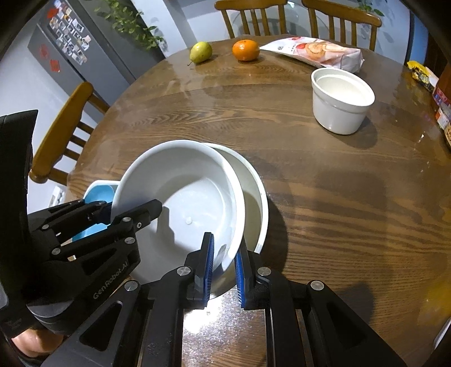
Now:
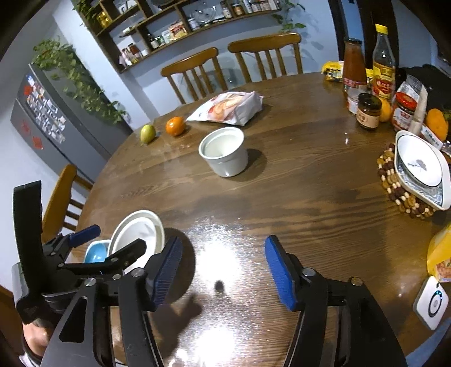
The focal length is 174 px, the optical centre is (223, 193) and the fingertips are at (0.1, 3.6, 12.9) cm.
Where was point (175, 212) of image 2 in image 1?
[248, 156]
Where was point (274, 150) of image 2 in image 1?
[381, 125]
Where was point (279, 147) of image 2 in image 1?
[386, 123]
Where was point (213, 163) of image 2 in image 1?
[324, 105]
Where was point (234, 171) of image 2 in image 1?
[346, 129]
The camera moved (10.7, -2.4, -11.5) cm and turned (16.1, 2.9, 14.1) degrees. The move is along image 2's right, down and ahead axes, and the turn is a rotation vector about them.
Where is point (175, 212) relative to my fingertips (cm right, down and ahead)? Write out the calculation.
Match in image 1: (248, 156)
Lens distortion: small
With the camera's turn undone = (248, 156) rotated by (-16.1, -2.9, -14.1) degrees = (235, 201)
Disparity in x = 235 − 175 = 60 px
Pixels from centre = 235 − 223 = 12 px
Depth = (focal length × move right − pixels from centre × move ahead) ÷ disparity = (174 × 10.7 − 12 × (-11.5)) ÷ 60 = (1861.8 − (-138)) ÷ 60 = 1999.8 ÷ 60 = 33.3 cm
Right of the camera ≈ -9.5 cm
Down from the camera ≈ 3.8 cm
From the fingertips = (right, down, depth) − fingertips = (-9.5, 3.8, 33.3) − (0.1, 3.6, 12.9) = (-9.6, 0.2, 20.4) cm
Is that point where the fingertips would close? no
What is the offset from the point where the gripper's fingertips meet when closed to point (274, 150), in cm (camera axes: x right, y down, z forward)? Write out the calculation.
Match in image 1: (381, 125)
Lens distortion: too large to triangulate
Depth ≈ 32.2 cm
Right of the camera ≈ 10.0 cm
Down from the camera ≈ -8.3 cm
From the fingertips = (right, down, depth) − fingertips = (10.0, -8.3, 32.2) − (0.1, 3.6, 12.9) = (9.9, -11.9, 19.3) cm
Is that point where the fingertips would close? no
